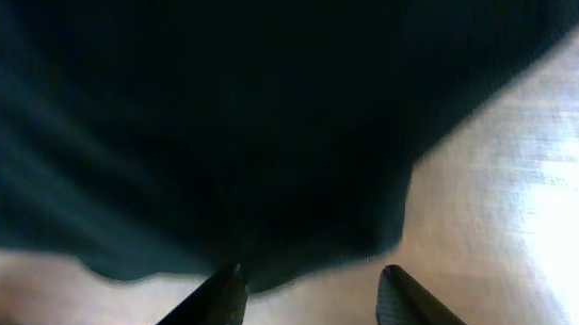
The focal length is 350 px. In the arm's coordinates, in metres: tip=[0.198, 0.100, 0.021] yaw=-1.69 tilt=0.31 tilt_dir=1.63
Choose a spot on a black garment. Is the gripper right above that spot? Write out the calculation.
Black garment: at (214, 101)
Spot straight below the gripper: (333, 222)
Gap right in the picture ≈ -0.042 m
Gap up in the picture ≈ 0.038 m
Picture right, in the arm's axes = (cos(yaw), sin(yaw)) = (cos(-1.69), sin(-1.69)) = (-0.119, -0.993)
Picture up, in the arm's axes = (-sin(yaw), cos(yaw)) = (0.993, -0.119)
Move = gap right × picture right + gap up × picture up = -0.042 × (-0.119, -0.993) + 0.038 × (0.993, -0.119) = (0.043, 0.037) m
New position = tip + move = (0.198, 0.100) + (0.043, 0.037) = (0.241, 0.137) m
Distance to move = √(0.043² + 0.037²) = 0.057 m
Lined up (within 0.02 m)? 0.057 ≥ 0.02, so no
